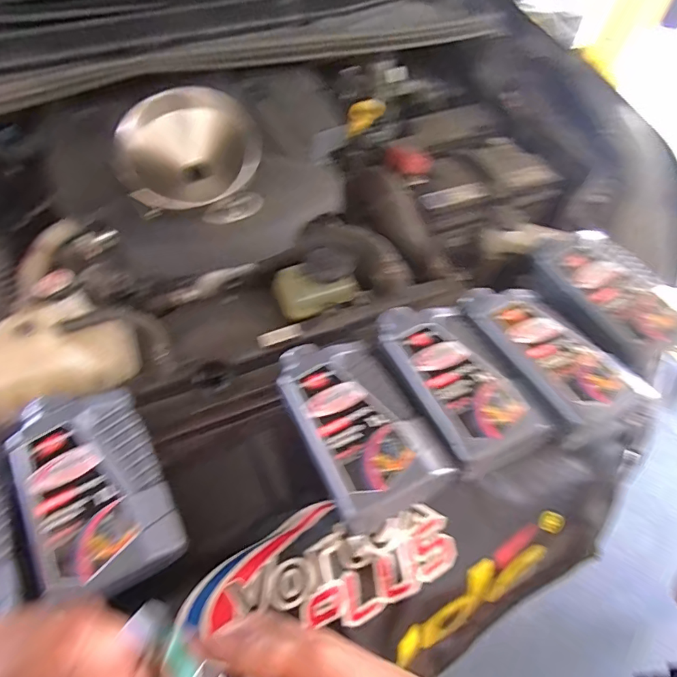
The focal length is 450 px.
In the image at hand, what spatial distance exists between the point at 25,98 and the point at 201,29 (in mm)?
312

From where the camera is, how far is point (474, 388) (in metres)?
0.488

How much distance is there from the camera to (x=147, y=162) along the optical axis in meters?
0.650

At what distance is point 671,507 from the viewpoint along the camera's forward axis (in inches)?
55.19

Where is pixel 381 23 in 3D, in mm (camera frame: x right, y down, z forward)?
(84, -615, 876)

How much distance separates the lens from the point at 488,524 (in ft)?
1.604

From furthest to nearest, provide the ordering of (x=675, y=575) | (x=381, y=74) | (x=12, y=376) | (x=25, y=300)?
(x=675, y=575) → (x=381, y=74) → (x=25, y=300) → (x=12, y=376)

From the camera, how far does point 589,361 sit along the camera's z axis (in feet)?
1.661

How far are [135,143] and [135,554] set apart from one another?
534mm

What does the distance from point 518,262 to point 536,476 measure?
427 mm

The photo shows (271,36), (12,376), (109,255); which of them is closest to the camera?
(12,376)

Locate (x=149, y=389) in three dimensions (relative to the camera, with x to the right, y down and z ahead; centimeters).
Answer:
(-23.4, 6.3, 55.5)

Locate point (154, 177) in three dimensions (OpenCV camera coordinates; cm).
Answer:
(-27.2, -23.9, 66.3)

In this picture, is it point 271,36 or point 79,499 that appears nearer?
point 79,499

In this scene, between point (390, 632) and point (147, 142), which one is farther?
point (147, 142)

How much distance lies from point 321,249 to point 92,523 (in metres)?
0.448

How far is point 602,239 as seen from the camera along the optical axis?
63.4 cm

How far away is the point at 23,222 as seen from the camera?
1088 mm

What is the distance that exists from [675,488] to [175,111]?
5.660ft

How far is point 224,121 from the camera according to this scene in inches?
25.85

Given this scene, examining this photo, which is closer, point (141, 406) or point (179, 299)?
point (141, 406)

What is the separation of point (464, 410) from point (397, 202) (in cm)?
37.1

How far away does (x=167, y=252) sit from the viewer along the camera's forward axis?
0.664m
